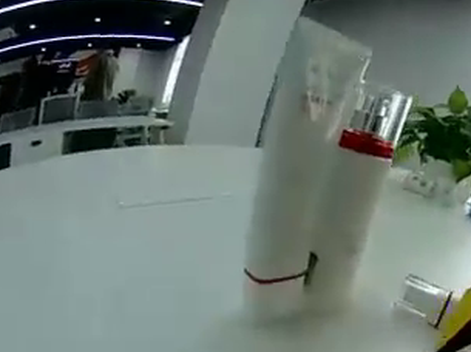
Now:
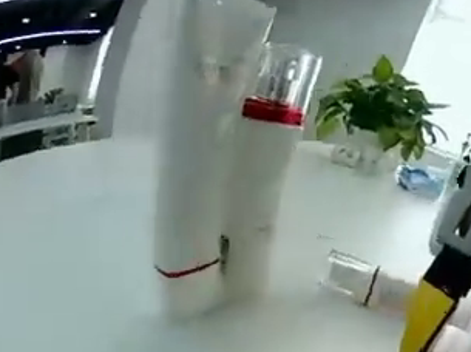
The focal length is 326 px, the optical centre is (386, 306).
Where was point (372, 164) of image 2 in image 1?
[445, 194]
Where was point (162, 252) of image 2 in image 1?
[256, 260]
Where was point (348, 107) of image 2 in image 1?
[422, 136]
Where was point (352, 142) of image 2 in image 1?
[426, 171]
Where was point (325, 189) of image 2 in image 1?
[399, 215]
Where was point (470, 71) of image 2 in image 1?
out of view
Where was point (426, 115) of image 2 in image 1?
out of view
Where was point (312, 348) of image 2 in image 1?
out of view
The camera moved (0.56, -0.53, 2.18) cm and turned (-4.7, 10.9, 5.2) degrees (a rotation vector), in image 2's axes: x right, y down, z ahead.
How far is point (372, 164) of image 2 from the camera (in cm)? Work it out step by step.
Match in image 1: (445, 194)
Lens distortion: too large to triangulate
Depth by eye ≈ 89.8 cm
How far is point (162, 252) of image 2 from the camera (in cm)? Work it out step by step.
Match in image 1: (256, 260)
Lens distortion: too large to triangulate
Depth by eye ≈ 14.1 cm
